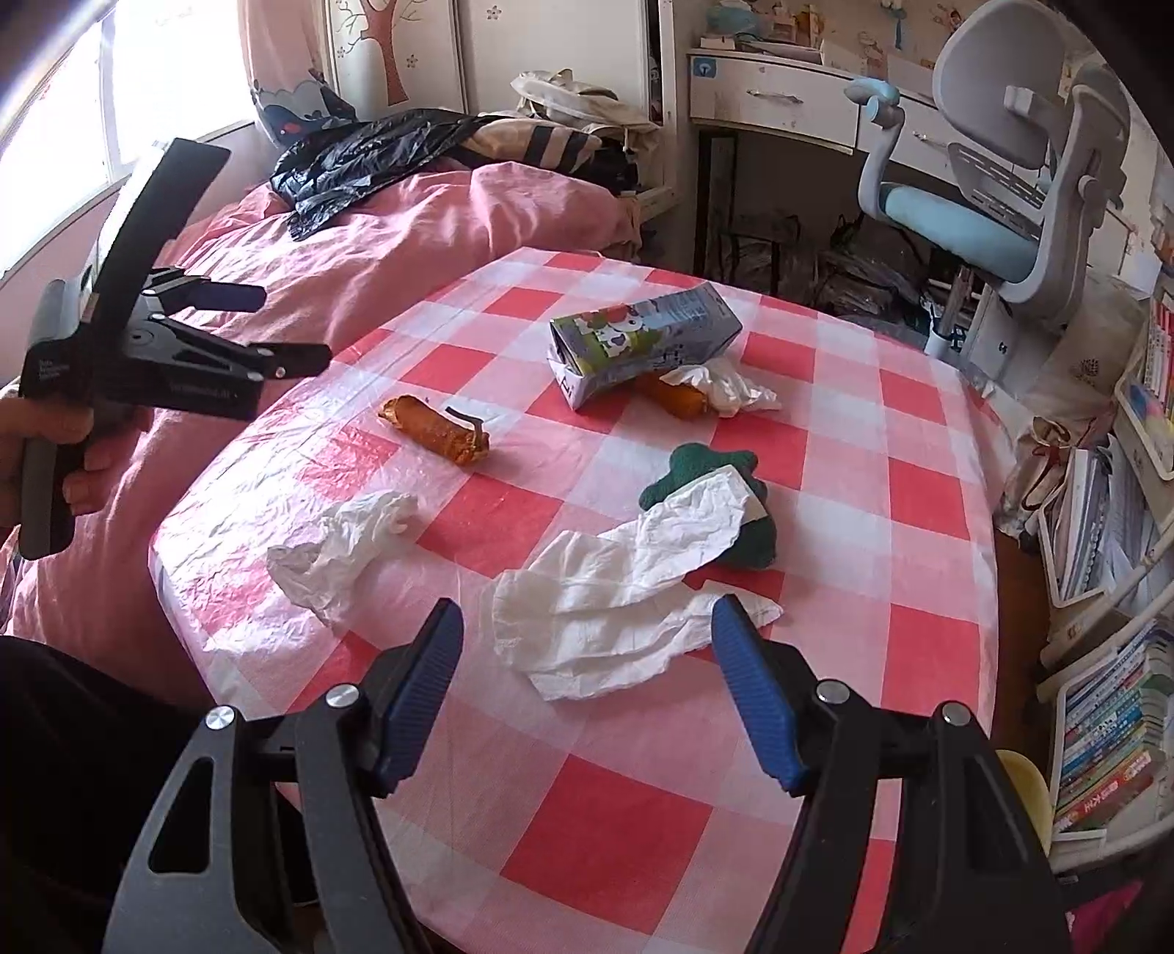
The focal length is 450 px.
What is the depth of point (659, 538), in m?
0.192
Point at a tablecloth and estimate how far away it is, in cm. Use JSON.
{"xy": [624, 808], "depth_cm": 13.1}
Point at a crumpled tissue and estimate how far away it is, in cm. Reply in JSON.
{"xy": [624, 610], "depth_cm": 17.8}
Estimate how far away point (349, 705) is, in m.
0.069
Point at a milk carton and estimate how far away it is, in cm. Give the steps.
Position in the image: (646, 338)
Opposite edges: (631, 303), (657, 374)
Size in the image = √((657 - 631)² + (374 - 303)²) = 76 px
True size ≈ 4.6 cm
Distance from the camera = focal length · true size / size in the image = 450 · 4.6 / 76 = 27.2 cm
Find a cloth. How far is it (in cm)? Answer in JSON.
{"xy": [698, 470], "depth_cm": 20.6}
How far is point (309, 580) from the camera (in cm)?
16.9
